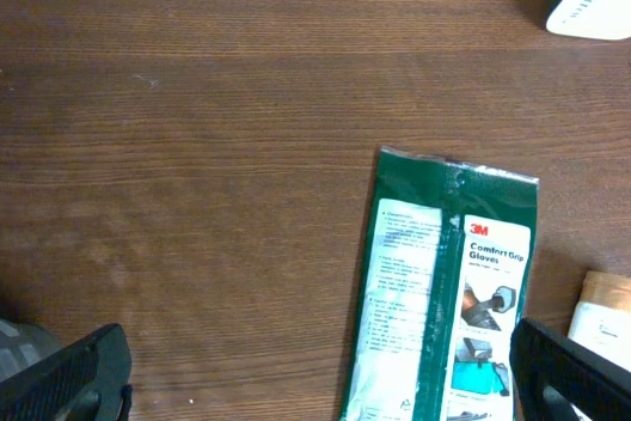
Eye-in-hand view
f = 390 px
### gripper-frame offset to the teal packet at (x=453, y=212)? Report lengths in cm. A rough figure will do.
11 to the right, 7 down and 21 forward

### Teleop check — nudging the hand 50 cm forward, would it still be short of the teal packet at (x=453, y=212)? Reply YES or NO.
NO

